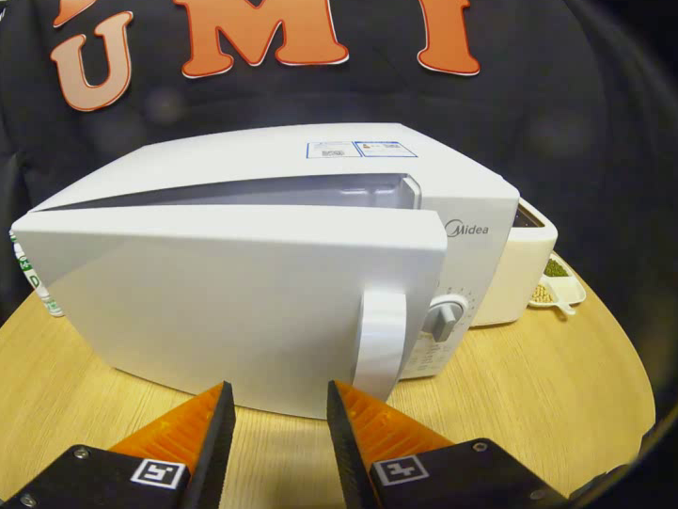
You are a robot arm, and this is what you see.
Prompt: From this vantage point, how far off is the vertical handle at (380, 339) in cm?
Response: 13.2 cm.

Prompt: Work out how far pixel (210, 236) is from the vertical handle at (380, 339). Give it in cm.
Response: 9.4 cm.

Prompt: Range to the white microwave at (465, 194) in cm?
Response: 16.9 cm.

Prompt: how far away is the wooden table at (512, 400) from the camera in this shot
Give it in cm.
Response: 27.2 cm.

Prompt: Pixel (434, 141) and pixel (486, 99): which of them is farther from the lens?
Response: Pixel (486, 99).

